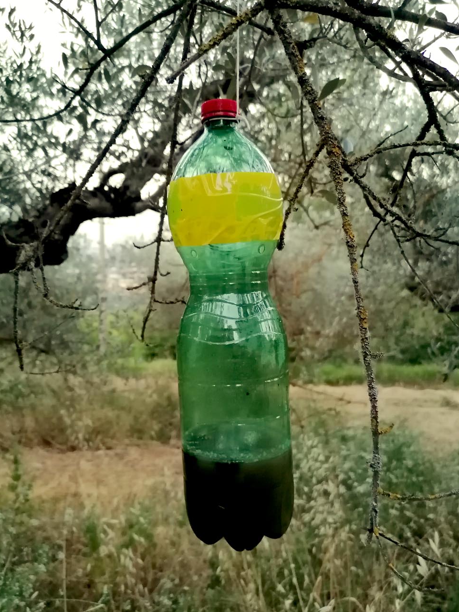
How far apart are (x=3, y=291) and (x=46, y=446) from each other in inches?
14.3

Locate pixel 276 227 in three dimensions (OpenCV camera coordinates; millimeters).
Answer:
(52, -86, 548)

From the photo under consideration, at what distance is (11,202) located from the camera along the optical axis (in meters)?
1.02

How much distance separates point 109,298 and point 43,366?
0.21 metres

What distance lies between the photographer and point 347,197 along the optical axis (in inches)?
45.5

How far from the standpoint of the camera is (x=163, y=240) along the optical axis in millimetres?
654

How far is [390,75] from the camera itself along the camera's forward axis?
606mm

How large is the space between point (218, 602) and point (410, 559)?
416mm

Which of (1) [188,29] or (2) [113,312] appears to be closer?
(1) [188,29]

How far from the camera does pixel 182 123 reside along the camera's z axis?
107 cm

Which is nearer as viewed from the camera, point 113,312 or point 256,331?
point 256,331

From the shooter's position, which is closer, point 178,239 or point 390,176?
point 178,239

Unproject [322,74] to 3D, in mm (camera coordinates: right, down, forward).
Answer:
(203, -503, 1085)

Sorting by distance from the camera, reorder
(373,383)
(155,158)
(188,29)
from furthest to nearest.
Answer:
(155,158), (188,29), (373,383)

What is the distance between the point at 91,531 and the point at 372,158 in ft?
3.31

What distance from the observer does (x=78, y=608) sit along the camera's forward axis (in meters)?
1.03

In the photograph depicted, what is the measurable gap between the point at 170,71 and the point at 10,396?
2.57ft

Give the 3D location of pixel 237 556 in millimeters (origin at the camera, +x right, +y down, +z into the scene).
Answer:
(17, 530, 1049)

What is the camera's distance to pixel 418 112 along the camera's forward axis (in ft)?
3.62

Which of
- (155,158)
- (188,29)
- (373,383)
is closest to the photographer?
(373,383)

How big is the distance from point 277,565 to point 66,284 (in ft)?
2.52

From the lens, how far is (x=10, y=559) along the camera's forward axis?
1041mm

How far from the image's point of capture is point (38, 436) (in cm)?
113
